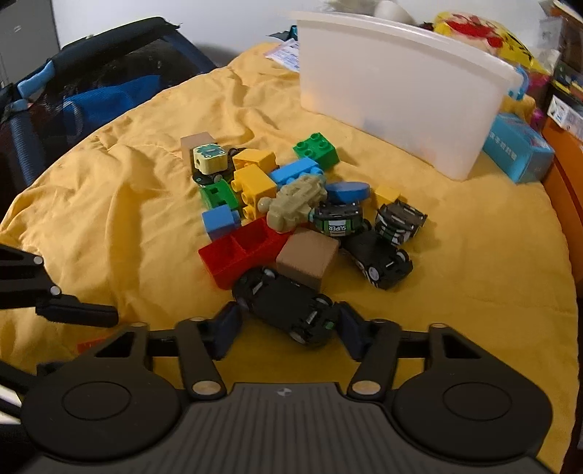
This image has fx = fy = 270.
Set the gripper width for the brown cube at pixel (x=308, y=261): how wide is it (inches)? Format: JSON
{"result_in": 1.1}
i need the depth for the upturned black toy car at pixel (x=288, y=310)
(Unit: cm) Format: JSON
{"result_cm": 14.9}
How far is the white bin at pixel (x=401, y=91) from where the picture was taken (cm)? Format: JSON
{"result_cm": 22.7}
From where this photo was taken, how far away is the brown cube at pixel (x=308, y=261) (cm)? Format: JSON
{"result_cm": 15.4}
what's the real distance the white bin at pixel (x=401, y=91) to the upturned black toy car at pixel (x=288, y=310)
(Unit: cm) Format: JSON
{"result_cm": 23.5}
